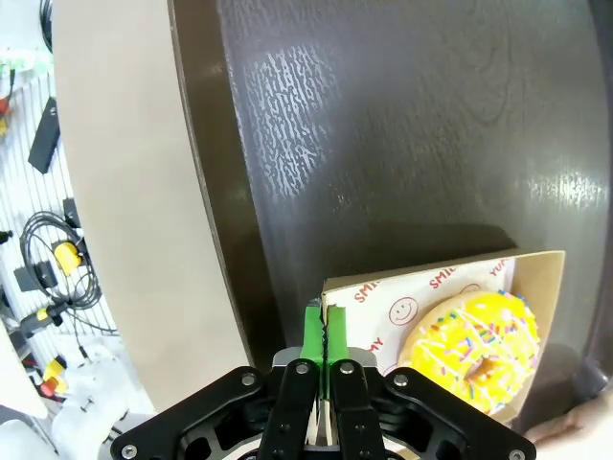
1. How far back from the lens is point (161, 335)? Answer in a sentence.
It's 483 millimetres away.
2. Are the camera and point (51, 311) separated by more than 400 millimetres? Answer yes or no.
Yes
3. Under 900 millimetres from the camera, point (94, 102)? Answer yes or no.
Yes
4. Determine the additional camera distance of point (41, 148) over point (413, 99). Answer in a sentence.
That's about 179 millimetres.
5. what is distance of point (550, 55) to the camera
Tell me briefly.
Somewhere near 321 millimetres.
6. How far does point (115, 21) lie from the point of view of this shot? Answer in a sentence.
The depth is 342 millimetres.
